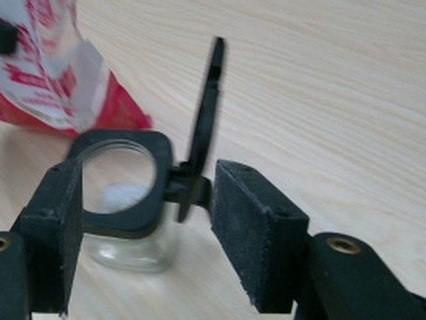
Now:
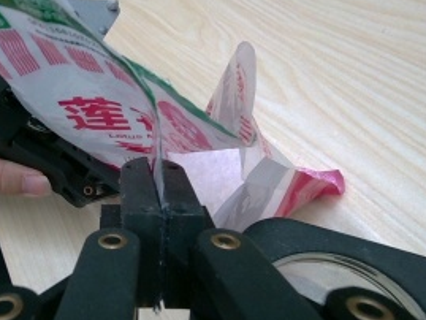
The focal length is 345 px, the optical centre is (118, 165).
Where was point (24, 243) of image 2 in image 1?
out of view
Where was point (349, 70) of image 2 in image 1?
[168, 66]
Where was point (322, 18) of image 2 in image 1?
[154, 37]
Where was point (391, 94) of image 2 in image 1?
[190, 77]
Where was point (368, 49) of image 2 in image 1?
[178, 53]
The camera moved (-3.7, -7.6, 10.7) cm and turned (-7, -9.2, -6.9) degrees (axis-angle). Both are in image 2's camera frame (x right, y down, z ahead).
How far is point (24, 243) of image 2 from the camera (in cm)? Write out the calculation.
In image 1: out of view, so can't triangulate
Depth ≈ 25.5 cm
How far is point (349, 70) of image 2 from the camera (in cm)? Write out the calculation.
In image 1: (168, 66)
Lens distortion: small
With the camera's turn undone = (168, 66) rotated by (7, 9.2, 6.9) degrees = (245, 24)
Parallax in x = 245 - 349 = -104 px
Pixels from centre = 245 - 118 = 127 px
Depth = (focal length × move right - pixels from centre × move ahead) / parallax = (345 × (-3.7) - 127 × 10.7) / (-104) = (-1276.5 - 1358.9) / (-104) = -2635.4 / (-104) = 25.3 cm
